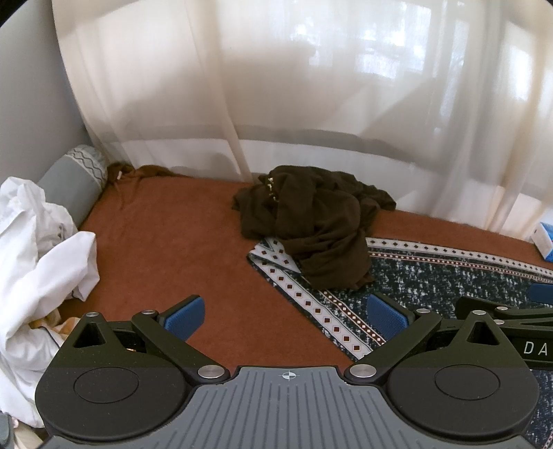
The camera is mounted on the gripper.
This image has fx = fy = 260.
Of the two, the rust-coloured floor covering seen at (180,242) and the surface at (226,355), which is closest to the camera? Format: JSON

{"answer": "surface at (226,355)"}

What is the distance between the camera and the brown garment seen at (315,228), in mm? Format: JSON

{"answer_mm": 423}

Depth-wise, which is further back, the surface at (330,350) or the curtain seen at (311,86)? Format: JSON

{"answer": "curtain seen at (311,86)"}

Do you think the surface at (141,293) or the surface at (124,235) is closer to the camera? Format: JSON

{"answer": "surface at (141,293)"}

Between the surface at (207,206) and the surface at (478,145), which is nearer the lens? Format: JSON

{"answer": "surface at (478,145)"}

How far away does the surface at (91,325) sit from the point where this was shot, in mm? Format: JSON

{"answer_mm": 73}

